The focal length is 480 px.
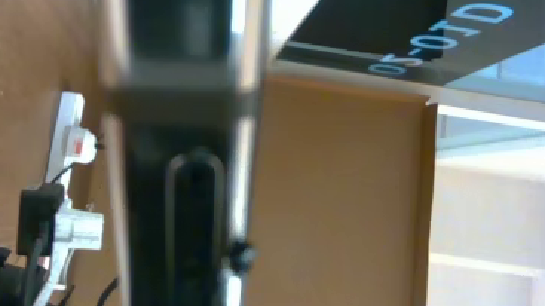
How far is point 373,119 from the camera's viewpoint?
4.005 feet

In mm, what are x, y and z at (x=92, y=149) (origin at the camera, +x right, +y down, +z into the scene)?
(-270, -5, 695)

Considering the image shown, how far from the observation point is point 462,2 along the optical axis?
869mm

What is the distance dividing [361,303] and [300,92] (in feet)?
1.66

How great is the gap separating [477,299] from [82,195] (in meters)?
2.48

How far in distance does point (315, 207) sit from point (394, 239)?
0.646 feet

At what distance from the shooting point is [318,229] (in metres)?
1.16

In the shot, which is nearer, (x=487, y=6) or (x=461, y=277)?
(x=487, y=6)

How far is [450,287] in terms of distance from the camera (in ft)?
9.24

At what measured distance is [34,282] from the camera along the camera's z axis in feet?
0.92

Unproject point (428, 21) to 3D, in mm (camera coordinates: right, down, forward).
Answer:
(289, -249, 956)

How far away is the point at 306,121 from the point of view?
46.79 inches

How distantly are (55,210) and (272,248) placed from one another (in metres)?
0.88

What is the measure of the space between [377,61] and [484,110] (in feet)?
1.21

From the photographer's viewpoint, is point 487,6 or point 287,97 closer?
point 487,6

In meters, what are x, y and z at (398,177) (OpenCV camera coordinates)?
(0.292, 0.057, 1.209)

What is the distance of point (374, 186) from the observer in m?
1.20

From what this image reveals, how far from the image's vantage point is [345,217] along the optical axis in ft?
3.85

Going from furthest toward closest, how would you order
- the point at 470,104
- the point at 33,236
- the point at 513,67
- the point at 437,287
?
the point at 437,287, the point at 470,104, the point at 513,67, the point at 33,236

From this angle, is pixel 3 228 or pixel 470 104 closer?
pixel 3 228

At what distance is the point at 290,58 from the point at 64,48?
25.55 inches

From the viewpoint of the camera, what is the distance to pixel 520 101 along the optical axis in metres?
1.37

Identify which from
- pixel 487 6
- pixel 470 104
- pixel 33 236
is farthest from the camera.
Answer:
pixel 470 104
